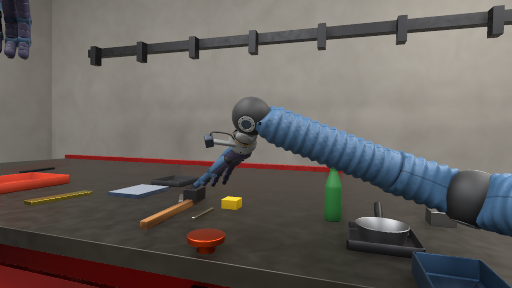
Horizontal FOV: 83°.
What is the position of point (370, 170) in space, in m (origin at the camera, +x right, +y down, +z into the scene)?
(0.234, 0.054, 0.591)

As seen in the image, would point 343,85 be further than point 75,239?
Yes

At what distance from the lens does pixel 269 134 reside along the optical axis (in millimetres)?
602

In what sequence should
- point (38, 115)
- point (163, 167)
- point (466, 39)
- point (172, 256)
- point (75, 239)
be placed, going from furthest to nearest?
point (38, 115)
point (466, 39)
point (163, 167)
point (75, 239)
point (172, 256)

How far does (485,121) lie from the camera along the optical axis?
2.809m

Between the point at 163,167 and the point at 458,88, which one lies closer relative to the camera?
the point at 163,167

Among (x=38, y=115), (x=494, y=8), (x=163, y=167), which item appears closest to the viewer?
(x=494, y=8)

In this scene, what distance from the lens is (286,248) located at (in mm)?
701

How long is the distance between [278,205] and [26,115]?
4.636 m

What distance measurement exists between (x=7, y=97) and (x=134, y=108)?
1704mm

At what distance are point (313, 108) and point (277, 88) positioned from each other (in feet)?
1.612

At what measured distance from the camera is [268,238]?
76.8 centimetres

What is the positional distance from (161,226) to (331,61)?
2.885 meters

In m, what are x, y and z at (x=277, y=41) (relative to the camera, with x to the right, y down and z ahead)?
(0.175, -0.836, 2.359)

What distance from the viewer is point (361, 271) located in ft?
1.925

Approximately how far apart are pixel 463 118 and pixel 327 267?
118.17 inches

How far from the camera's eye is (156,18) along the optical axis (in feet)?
12.891

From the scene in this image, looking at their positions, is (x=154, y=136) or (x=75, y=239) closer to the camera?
(x=75, y=239)

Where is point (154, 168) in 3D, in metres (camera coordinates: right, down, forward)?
(-0.816, 0.197, 2.325)

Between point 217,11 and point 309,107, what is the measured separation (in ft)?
5.581

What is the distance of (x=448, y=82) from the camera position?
2.898 metres

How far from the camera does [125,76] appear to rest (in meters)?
4.103

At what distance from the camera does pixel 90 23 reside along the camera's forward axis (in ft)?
14.041
